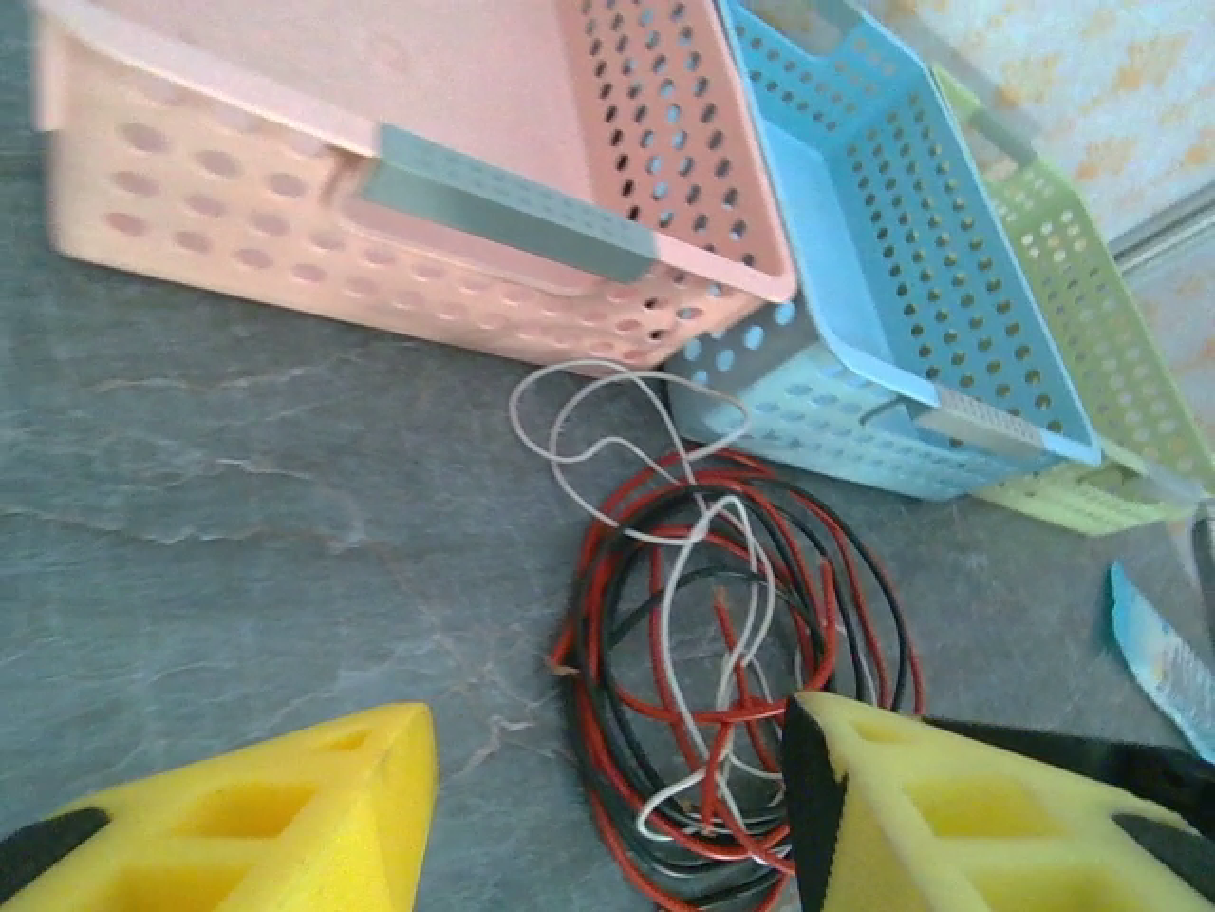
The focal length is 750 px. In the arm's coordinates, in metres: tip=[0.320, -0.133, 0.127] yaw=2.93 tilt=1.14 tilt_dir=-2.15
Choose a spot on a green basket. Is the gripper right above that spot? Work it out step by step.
Green basket: pixel (1158, 470)
Going straight down, the gripper lands at: (307, 820)
Offset right in the picture ~ 0.386 m
Offset up in the picture ~ 0.186 m
Picture right, in the arm's axes = (cos(yaw), sin(yaw)) = (cos(2.93), sin(2.93)) = (-0.978, 0.210)
Picture up, in the arm's axes = (-sin(yaw), cos(yaw)) = (-0.210, -0.978)
Move = offset right * picture right + offset up * picture up = 0.386 * (-0.978, 0.210) + 0.186 * (-0.210, -0.978) = (-0.417, -0.101) m
New position = tip + move = (0.320, -0.133) + (-0.417, -0.101) = (-0.097, -0.234) m
Length of the move = sqrt((-0.417)**2 + (-0.101)**2) = 0.429 m
Lined up (within 0.02 m)? 0.429 >= 0.02, so no
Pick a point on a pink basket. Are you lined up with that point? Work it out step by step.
Pink basket: pixel (583, 162)
Going straight down, the gripper lands at: (307, 820)
Offset right in the picture ~ 0.065 m
Offset up in the picture ~ 0.278 m
Picture right, in the arm's axes = (cos(yaw), sin(yaw)) = (cos(2.93), sin(2.93)) = (-0.978, 0.210)
Picture up, in the arm's axes = (-sin(yaw), cos(yaw)) = (-0.210, -0.978)
Move = offset right * picture right + offset up * picture up = 0.065 * (-0.978, 0.210) + 0.278 * (-0.210, -0.978) = (-0.122, -0.258) m
New position = tip + move = (0.320, -0.133) + (-0.122, -0.258) = (0.198, -0.391) m
Length of the move = sqrt((-0.122)**2 + (-0.258)**2) = 0.285 m
Lined up (within 0.02 m)? 0.285 >= 0.02, so no
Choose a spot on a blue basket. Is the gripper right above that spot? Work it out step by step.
Blue basket: pixel (914, 379)
Going straight down, the gripper lands at: (307, 820)
Offset right in the picture ~ 0.154 m
Offset up in the picture ~ 0.144 m
Picture right, in the arm's axes = (cos(yaw), sin(yaw)) = (cos(2.93), sin(2.93)) = (-0.978, 0.210)
Picture up, in the arm's axes = (-sin(yaw), cos(yaw)) = (-0.210, -0.978)
Move = offset right * picture right + offset up * picture up = 0.154 * (-0.978, 0.210) + 0.144 * (-0.210, -0.978) = (-0.181, -0.108) m
New position = tip + move = (0.320, -0.133) + (-0.181, -0.108) = (0.139, -0.241) m
Length of the move = sqrt((-0.181)**2 + (-0.108)**2) = 0.211 m
Lined up (within 0.02 m)? 0.211 >= 0.02, so no
